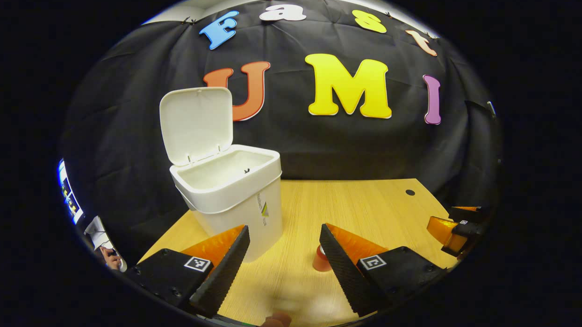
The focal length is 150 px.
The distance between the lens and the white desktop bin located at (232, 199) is 20.7 cm.
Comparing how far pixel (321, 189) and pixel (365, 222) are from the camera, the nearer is pixel (365, 222).
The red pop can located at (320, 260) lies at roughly 24.8 cm from the camera.
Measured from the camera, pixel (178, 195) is 65.8 cm away.
